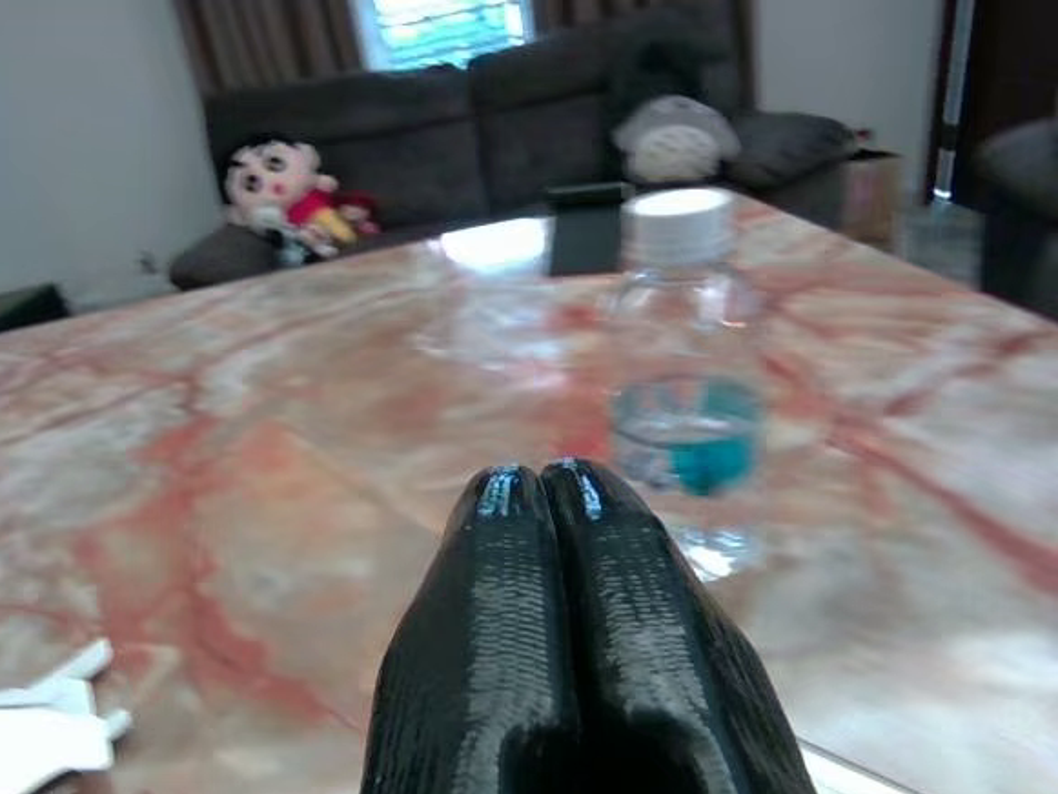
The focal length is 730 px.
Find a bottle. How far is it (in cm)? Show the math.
Position in the image: (683, 399)
Endpoints: (613, 386), (759, 384)
Size in the image = sqrt((759 - 613)^2 + (386 - 384)^2) = 146 px
Physical size ≈ 4.8 cm
Depth = focal length * physical size / size in the image = 730 * 4.8 / 146 = 24.0 cm
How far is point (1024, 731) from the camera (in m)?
0.20
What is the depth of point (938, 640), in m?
0.23
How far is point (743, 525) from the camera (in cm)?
26.6
